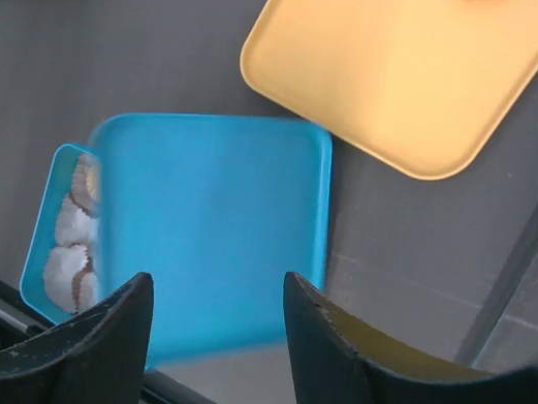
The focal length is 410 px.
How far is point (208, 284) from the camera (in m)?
0.288
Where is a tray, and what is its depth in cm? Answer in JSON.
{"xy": [408, 66], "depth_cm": 32.6}
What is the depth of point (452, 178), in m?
0.315
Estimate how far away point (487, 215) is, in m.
0.306
